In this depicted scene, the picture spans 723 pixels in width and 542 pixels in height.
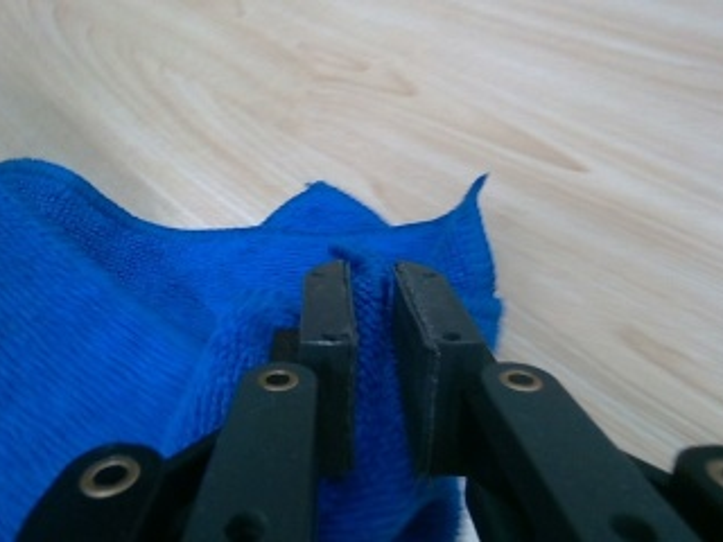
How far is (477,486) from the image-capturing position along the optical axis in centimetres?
7.2

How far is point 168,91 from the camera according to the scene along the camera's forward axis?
20.4 cm

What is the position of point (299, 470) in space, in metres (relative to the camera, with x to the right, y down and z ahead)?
(-0.007, 0.022, 0.053)

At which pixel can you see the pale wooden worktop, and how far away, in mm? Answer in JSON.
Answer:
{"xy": [581, 170], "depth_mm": 181}

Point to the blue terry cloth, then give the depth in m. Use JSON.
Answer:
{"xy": [19, 373], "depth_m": 0.105}

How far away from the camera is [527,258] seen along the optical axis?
6.32 inches

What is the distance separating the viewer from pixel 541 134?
0.625 feet

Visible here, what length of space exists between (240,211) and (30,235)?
6.5 cm

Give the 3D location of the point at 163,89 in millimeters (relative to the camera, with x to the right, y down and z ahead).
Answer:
(-85, -78, 205)

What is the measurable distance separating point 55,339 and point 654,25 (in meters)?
0.27

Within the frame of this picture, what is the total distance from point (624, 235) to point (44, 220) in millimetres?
182

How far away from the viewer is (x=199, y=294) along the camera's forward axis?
14.5cm

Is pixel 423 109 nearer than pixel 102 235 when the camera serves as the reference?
No

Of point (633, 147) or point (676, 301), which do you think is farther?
point (633, 147)

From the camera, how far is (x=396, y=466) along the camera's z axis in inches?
3.40

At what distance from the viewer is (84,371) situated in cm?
11.1

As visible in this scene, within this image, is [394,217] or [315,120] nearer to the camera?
[394,217]

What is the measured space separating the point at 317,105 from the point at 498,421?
0.540ft

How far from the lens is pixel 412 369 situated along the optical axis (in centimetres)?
8.5
